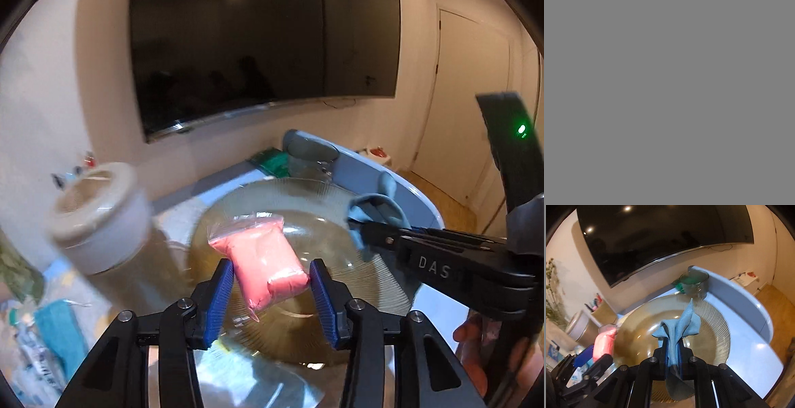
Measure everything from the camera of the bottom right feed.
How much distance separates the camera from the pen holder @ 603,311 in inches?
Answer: 13.2
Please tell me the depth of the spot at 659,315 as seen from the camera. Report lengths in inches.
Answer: 12.6
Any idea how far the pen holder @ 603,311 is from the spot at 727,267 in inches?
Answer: 32.3
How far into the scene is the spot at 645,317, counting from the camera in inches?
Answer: 12.3
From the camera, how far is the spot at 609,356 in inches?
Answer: 3.9
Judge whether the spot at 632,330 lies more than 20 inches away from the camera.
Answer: No
